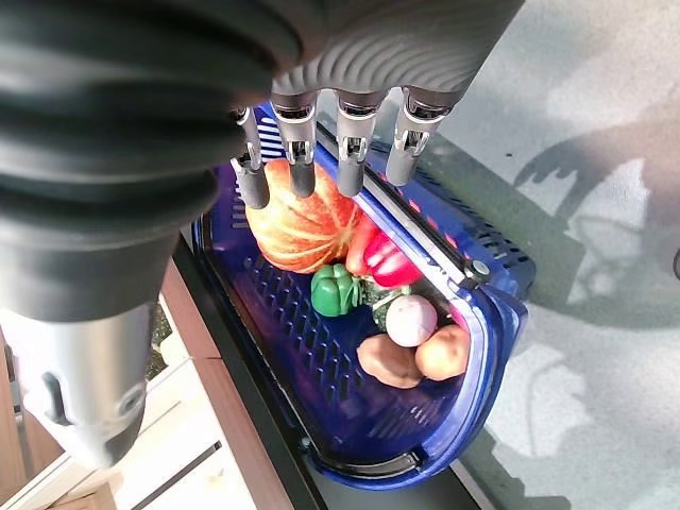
Camera distance of pixel (301, 282) (millimetres)?
Answer: 563 mm
Camera distance of pixel (608, 304) (millimetres)?
Answer: 475 mm
Camera distance of pixel (572, 400) (millimetres)?
Answer: 530 mm
Camera distance of pixel (123, 423) (millimetres)?
Answer: 66 mm
